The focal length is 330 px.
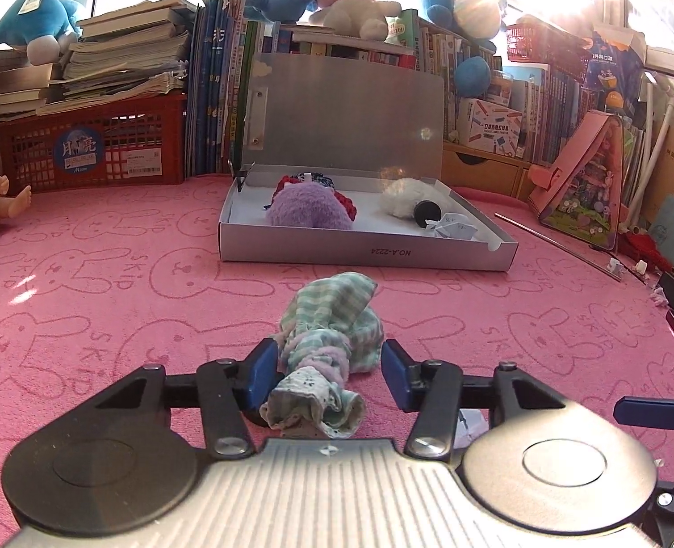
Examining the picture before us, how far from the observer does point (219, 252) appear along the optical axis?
0.954 feet

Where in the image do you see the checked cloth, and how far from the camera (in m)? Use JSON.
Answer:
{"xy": [330, 340], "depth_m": 0.149}

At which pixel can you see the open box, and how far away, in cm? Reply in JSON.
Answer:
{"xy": [366, 253], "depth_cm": 29.3}

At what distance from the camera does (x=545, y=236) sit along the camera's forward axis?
0.456 meters

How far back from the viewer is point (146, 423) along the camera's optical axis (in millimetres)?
60

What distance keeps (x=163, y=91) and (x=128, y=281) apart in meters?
0.247

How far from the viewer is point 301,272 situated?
0.914 ft

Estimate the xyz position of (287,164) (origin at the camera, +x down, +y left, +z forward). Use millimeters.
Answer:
(-162, 73, 474)

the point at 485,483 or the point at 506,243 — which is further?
the point at 506,243

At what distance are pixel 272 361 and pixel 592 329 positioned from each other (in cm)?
31.2

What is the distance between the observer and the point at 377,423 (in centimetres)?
16.3

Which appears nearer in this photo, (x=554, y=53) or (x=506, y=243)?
(x=506, y=243)

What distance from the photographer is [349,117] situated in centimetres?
47.5

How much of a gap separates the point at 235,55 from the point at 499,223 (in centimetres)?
48.2

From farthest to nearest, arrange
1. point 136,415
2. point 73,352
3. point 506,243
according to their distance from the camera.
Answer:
point 506,243 > point 73,352 > point 136,415

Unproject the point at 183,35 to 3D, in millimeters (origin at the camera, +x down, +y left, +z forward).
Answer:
(-343, 220, 353)

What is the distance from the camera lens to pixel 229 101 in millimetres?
441

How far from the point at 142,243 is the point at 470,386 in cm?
30.7

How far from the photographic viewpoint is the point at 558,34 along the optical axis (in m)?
0.470
